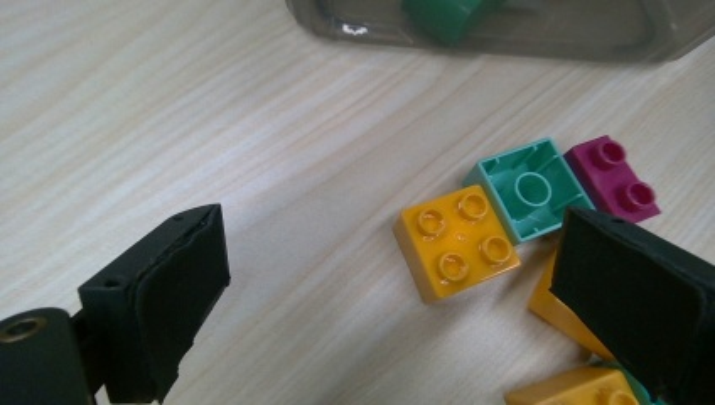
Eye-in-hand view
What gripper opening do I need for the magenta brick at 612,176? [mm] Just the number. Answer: 17
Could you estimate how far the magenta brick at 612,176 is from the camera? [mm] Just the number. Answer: 125
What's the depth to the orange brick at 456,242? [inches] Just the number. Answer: 4.8
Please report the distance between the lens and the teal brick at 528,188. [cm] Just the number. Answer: 13.3
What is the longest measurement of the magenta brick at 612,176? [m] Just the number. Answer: 0.032
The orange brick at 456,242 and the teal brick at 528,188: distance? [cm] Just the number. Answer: 3.6
